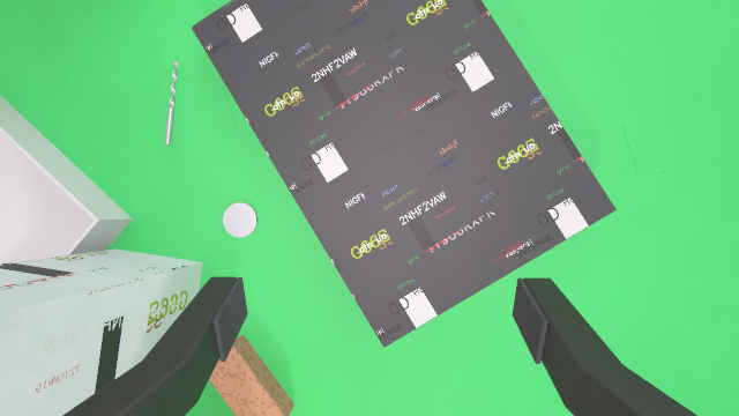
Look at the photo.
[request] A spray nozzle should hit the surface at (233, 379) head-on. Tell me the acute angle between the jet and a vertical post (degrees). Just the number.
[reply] 0
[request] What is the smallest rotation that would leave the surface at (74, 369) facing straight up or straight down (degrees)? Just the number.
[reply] 90
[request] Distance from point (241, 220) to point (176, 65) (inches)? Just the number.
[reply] 4.2
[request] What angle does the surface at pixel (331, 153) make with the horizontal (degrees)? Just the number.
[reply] 0
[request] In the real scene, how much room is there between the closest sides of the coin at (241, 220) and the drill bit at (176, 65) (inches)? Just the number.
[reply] 2.1
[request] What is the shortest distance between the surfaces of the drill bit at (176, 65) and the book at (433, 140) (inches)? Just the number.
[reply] 0.9
